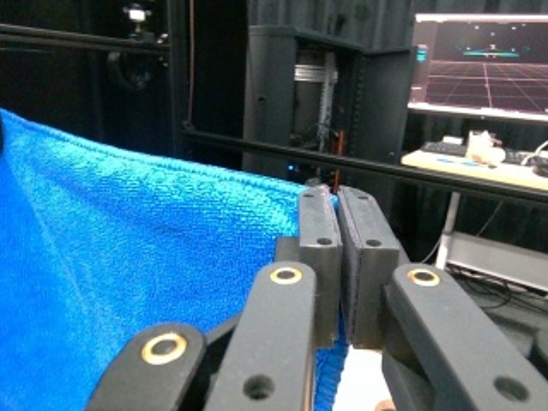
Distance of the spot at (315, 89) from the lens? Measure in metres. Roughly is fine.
1.99 metres
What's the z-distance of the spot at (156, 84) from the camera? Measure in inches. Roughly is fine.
58 inches
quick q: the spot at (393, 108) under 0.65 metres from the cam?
no
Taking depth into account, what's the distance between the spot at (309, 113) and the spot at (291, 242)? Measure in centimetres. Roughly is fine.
201 centimetres
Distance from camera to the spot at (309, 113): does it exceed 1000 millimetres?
yes
